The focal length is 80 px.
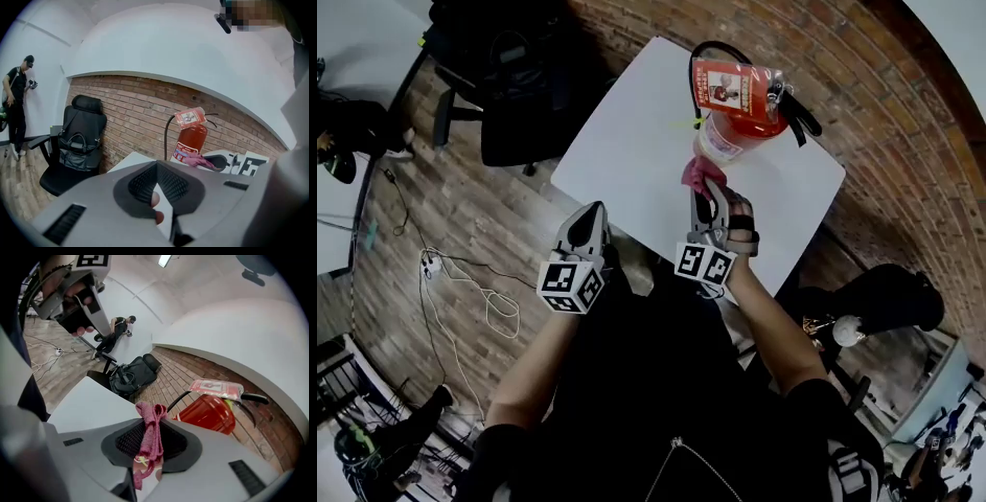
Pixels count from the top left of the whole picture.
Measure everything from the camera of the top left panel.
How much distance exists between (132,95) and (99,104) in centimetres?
39.1

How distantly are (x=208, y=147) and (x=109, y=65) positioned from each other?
4.065 feet

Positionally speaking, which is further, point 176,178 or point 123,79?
point 123,79

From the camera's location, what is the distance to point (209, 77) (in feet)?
1.373

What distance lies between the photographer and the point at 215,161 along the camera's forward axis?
18.5 cm

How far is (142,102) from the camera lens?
682 millimetres

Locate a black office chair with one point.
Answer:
(73, 145)

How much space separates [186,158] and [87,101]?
1039 millimetres

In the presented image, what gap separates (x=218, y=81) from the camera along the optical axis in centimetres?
40.5

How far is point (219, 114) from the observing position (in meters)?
0.542

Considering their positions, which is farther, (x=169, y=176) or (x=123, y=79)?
(x=123, y=79)

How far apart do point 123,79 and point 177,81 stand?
0.565m

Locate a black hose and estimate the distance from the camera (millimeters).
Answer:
(165,136), 406 millimeters

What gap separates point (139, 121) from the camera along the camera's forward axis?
694 mm

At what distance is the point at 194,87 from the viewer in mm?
504

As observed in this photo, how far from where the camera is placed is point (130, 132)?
714 millimetres

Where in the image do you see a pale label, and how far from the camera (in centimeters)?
[183,155], 32.2 centimeters

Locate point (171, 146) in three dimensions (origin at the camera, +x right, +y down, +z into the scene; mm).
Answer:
(149, 201, 639)

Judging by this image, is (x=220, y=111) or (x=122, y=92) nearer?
(x=220, y=111)

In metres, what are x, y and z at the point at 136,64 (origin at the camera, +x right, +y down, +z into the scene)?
(-0.152, -0.496, 0.528)
